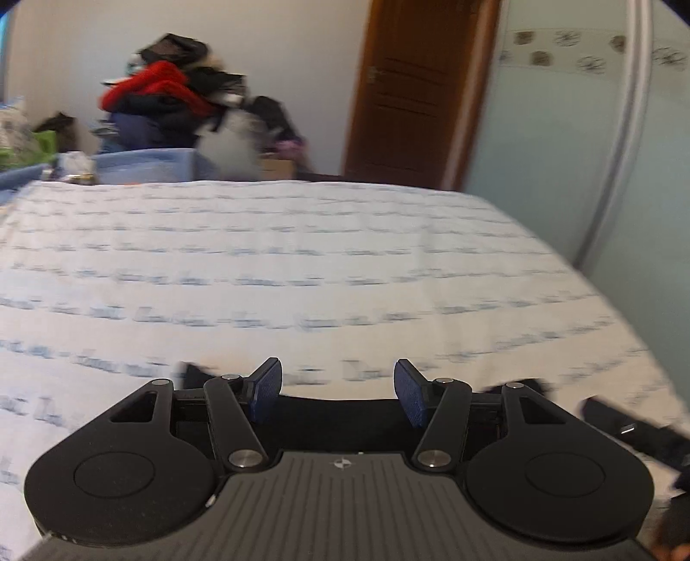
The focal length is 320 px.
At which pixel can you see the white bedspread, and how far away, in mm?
(302,268), 385 mm

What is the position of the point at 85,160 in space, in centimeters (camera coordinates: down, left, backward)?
(-40.5, 79.3, -70.3)

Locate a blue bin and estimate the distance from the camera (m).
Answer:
(147, 171), 0.779 m

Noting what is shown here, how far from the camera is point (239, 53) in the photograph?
5.784 feet

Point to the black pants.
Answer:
(337,417)

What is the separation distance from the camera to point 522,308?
0.369 metres

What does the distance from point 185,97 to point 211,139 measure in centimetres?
32.5

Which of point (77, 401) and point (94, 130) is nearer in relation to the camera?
point (77, 401)

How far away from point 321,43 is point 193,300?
2.367m

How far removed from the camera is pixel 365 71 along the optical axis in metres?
1.977

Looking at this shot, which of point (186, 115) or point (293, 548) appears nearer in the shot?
point (293, 548)

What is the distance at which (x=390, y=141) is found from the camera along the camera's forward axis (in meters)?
2.319

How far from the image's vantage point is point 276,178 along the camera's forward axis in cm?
201.1

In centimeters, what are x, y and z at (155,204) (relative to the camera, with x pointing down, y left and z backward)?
(-15.4, 32.9, -49.1)

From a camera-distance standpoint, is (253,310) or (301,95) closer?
(253,310)

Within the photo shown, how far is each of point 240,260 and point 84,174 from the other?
74.5 cm

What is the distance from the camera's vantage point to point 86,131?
1.758 m

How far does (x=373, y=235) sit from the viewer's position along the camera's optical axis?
0.484 m

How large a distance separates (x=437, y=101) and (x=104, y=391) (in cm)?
271.7

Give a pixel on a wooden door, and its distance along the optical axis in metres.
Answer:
[414,95], 2.129 metres

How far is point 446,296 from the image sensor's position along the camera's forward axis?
37.1cm
